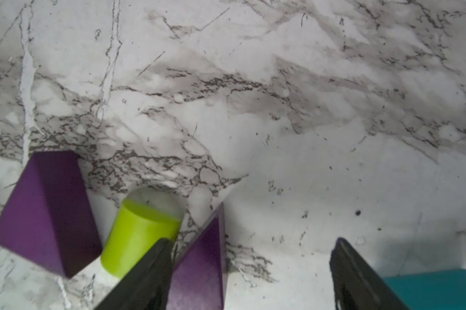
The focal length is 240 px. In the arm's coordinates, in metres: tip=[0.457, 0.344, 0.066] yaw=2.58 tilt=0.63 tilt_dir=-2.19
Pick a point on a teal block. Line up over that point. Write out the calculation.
Teal block: pixel (447, 301)
Spot straight below the gripper: (252, 227)
Gap right in the picture ≈ 0.096 m
Gap up in the picture ≈ -0.027 m
Picture right, in the arm's axes = (cos(yaw), sin(yaw)) = (cos(2.58), sin(2.58)) = (-0.846, 0.533)
Picture up, in the arm's axes = (-sin(yaw), cos(yaw)) = (-0.533, -0.846)
Move = gap right × picture right + gap up × picture up = 0.096 × (-0.846, 0.533) + (-0.027) × (-0.533, -0.846) = (-0.067, 0.074) m
Target = tip + move = (0.457, 0.344) + (-0.067, 0.074) = (0.390, 0.418) m
Distance to move = √((-0.067)² + 0.074²) = 0.100 m
Lined up before moving (within 0.02 m)? 0.100 ≥ 0.02, so no
